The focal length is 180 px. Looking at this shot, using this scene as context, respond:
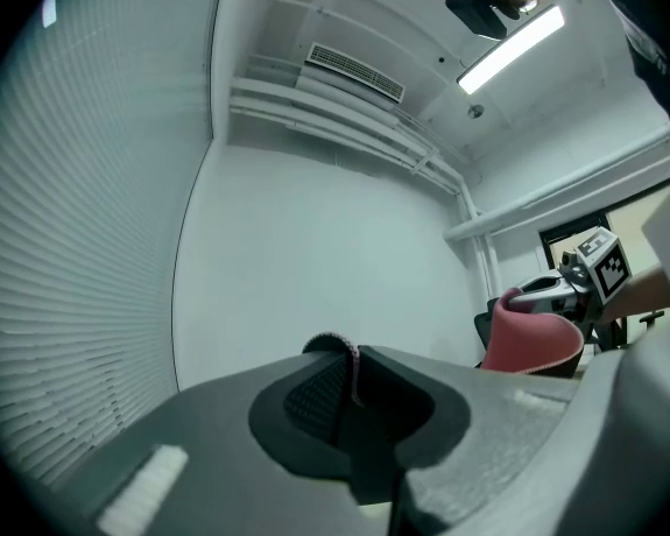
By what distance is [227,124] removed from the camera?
1.032 metres

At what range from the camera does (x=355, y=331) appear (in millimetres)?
1265

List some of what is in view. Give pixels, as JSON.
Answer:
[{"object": "ceiling lamp", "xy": [510, 47]}]

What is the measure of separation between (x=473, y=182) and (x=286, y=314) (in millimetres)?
2743

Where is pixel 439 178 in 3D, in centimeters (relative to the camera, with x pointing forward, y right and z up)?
(176.9, 127.4, 109.2)

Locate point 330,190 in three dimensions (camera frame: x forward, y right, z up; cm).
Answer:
(145.3, -4.8, 67.9)

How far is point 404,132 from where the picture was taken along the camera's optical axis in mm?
1388

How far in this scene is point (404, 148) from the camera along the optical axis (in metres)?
1.536

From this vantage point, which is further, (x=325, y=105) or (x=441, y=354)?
(x=441, y=354)

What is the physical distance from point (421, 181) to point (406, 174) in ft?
0.938

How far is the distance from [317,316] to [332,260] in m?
0.424

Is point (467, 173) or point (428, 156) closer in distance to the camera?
point (428, 156)

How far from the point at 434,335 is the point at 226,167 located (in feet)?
7.776

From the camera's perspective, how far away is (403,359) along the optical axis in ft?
0.284

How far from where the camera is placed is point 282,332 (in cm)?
106.8

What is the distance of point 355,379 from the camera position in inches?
3.99

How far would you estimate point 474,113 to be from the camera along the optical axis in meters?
1.073

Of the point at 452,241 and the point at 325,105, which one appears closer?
the point at 325,105
